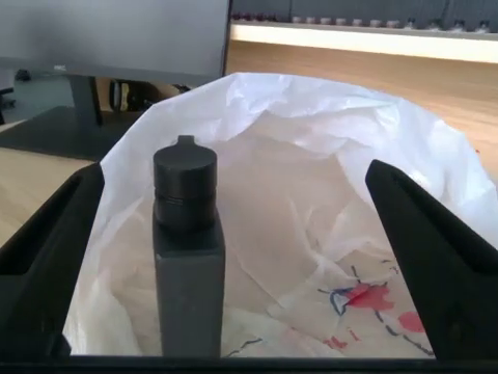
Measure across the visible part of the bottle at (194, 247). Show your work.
True span ~ 3.3 cm
Opposite edges: (154, 247), (224, 247)
Apparent span = 224 - 154 = 70 px
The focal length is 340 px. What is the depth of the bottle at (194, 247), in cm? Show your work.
Depth = focal length * true span / apparent span = 340 * 3.3 / 70 = 16.0 cm
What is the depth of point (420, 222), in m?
0.092
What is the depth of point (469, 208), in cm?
24.0
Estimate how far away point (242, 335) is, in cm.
23.1
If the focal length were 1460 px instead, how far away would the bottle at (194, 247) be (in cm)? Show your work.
Depth = focal length * true span / apparent span = 1460 * 3.3 / 70 = 68.8 cm
